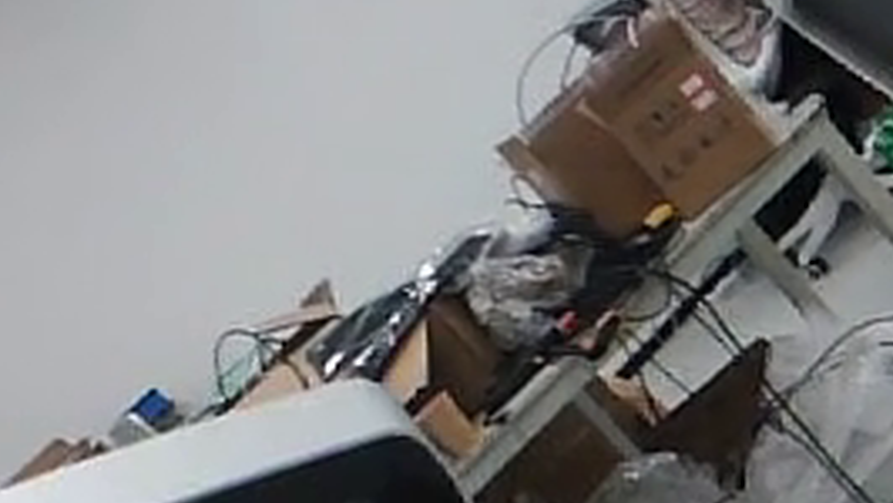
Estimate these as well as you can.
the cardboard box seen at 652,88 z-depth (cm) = 301.5
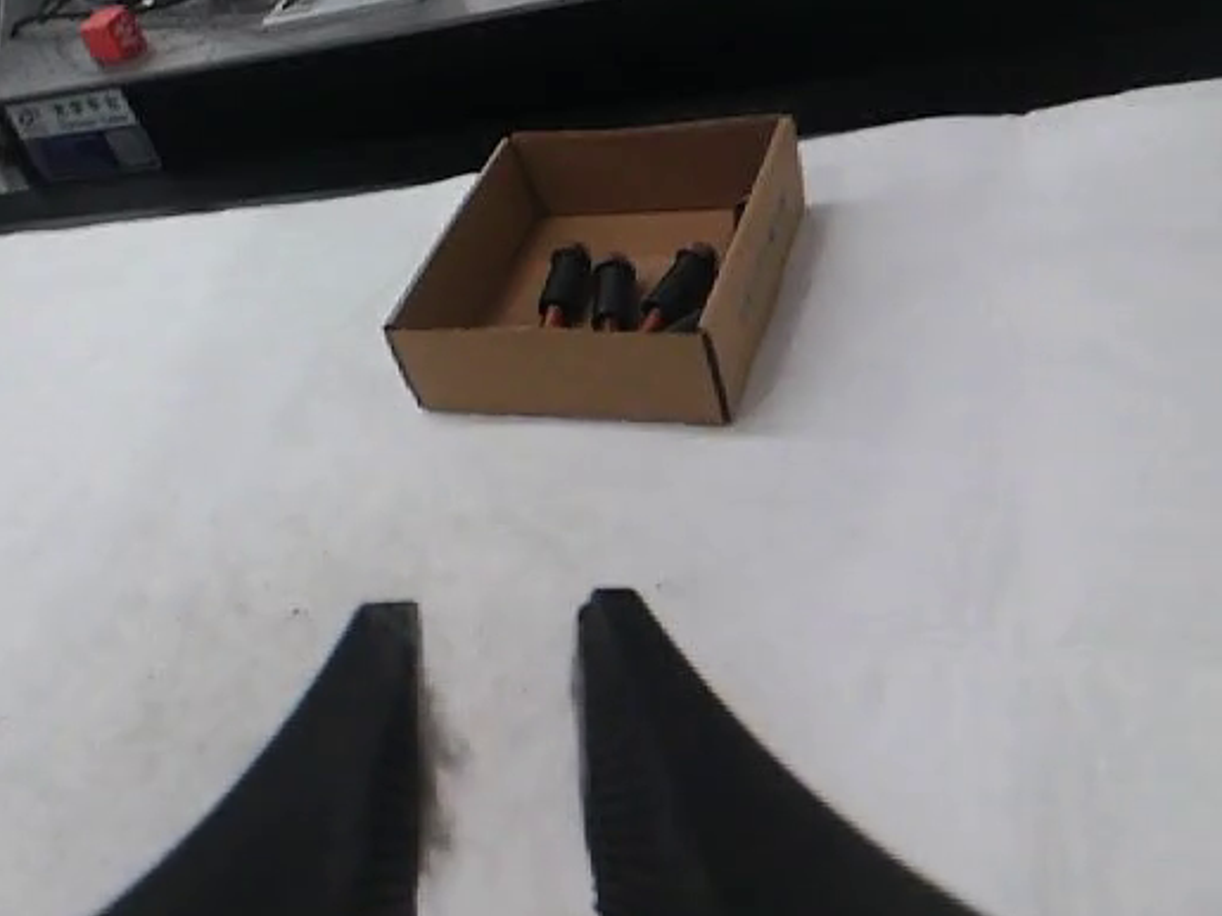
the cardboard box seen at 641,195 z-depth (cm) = 62.9
